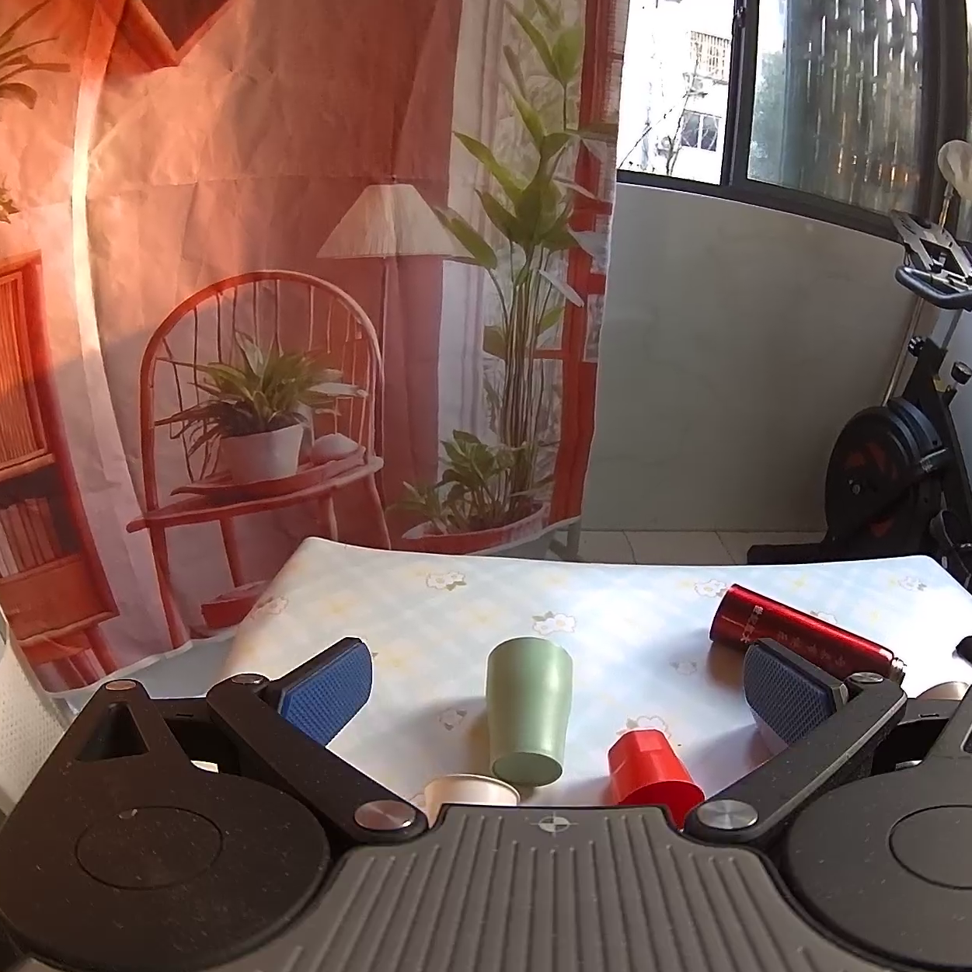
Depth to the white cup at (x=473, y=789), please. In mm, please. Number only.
323

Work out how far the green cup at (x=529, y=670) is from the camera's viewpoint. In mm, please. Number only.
422

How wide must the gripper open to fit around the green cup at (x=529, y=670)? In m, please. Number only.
0.061

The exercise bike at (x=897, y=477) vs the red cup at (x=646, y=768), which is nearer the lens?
red cup

